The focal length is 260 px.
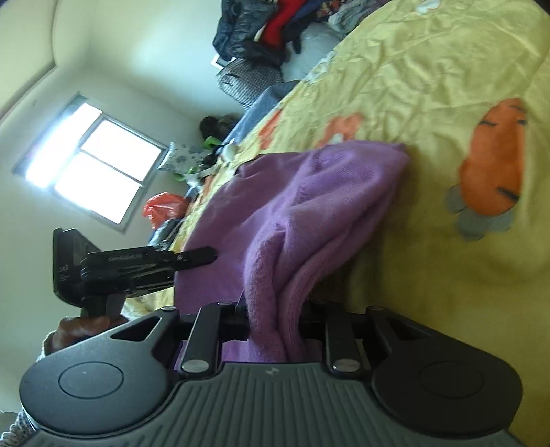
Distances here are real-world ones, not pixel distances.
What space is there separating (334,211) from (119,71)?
342.5 cm

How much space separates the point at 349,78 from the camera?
32.7 cm

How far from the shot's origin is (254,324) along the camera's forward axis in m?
0.095

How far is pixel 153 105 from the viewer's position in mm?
2616

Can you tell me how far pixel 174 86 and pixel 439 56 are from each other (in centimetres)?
303.4

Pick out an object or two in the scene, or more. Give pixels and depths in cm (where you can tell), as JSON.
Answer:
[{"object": "orange bag", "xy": [165, 206], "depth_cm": 163.9}, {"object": "window", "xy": [96, 161]}]

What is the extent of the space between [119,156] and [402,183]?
2803 millimetres

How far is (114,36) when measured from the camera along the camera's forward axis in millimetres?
1819

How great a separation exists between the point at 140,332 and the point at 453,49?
1.010 feet

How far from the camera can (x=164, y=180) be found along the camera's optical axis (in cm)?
246.7

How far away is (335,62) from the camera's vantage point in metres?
0.411

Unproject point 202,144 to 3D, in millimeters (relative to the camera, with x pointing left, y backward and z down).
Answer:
(812, -2799, -1004)

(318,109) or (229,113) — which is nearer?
(318,109)

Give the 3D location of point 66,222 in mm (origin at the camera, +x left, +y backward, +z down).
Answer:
(1895, -1801, -74)

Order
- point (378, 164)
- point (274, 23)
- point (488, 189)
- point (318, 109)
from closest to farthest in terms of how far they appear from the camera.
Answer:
point (488, 189) < point (378, 164) < point (318, 109) < point (274, 23)

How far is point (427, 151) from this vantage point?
0.155m

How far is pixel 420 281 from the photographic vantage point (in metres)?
0.123

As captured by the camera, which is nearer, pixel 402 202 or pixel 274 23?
pixel 402 202
